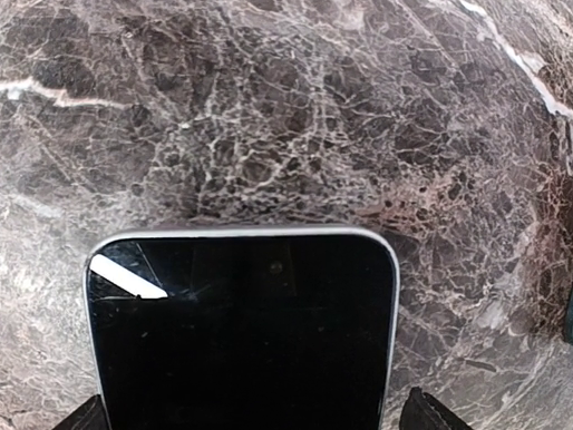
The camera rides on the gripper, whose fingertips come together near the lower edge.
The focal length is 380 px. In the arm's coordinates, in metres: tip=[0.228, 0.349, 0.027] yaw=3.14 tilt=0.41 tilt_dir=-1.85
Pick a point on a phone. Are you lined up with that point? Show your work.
Phone: at (241, 348)
Going straight down, the gripper lands at: (260, 419)
Gap right in the image ≈ -0.005 m
Gap up in the image ≈ 0.024 m
Image right, in the arm's axes = (cos(yaw), sin(yaw)) = (cos(3.14), sin(3.14)) = (-1.000, 0.002)
Image up, in the arm's axes = (-sin(yaw), cos(yaw)) = (-0.002, -1.000)
Move = gap right · image right + gap up · image up = -0.005 · (-1.000, 0.002) + 0.024 · (-0.002, -1.000) = (0.005, -0.024) m
Target = tip + move = (0.228, 0.349) + (0.005, -0.024) = (0.233, 0.325) m
Distance to move = √(0.005² + (-0.024)²) = 0.025 m
Lined up (within 0.02 m)? 0.025 ≥ 0.02, so no
